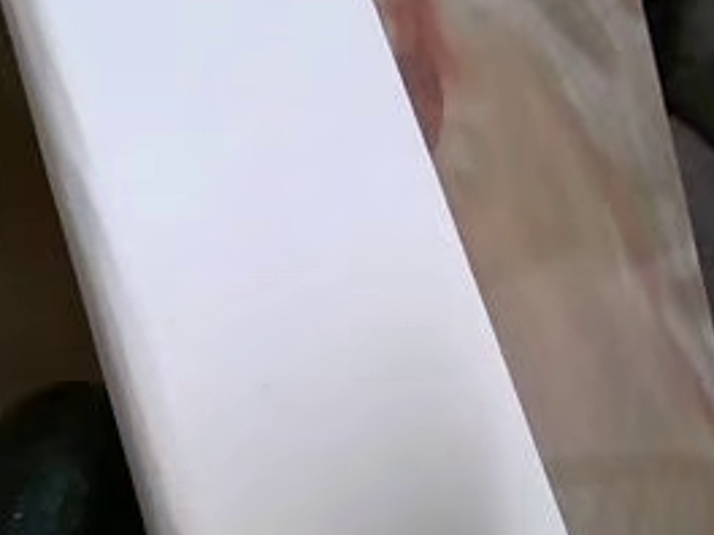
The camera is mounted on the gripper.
> I need to know: is the spot at pixel x=269, y=22 over 0.09 m from the camera?
yes
> What's the camera depth reading for the box near x=293, y=366?
The camera depth at the box near x=293, y=366 is 0.097 m.
> Pick the farther one: the spot at pixel x=436, y=90 or the spot at pixel x=14, y=520.
In this photo, of the spot at pixel x=436, y=90 and the spot at pixel x=14, y=520, the more distant one is the spot at pixel x=436, y=90.
> The spot at pixel x=269, y=22 to the box near x=293, y=366, how far?
Taking depth into account, the spot at pixel x=269, y=22 and the box near x=293, y=366 are 0.042 m apart.
> Say which is more distant from the camera: the spot at pixel x=106, y=428 or the spot at pixel x=450, y=428.
Ranking the spot at pixel x=106, y=428 and the spot at pixel x=450, y=428 by depth, the farther comes out as the spot at pixel x=450, y=428.
> How far away does the spot at pixel x=141, y=441 sit from the point where this was shot?
From where the picture was taken, the spot at pixel x=141, y=441 is about 0.078 m away.
> How much is the distance from the spot at pixel x=450, y=428 to the spot at pixel x=106, y=428?
The straight-line distance between the spot at pixel x=450, y=428 and the spot at pixel x=106, y=428 is 0.044 m.
> How long would a straight line from the spot at pixel x=141, y=441 to the spot at pixel x=14, y=520 be?
Between the spot at pixel x=141, y=441 and the spot at pixel x=14, y=520, the distance is 0.011 m.
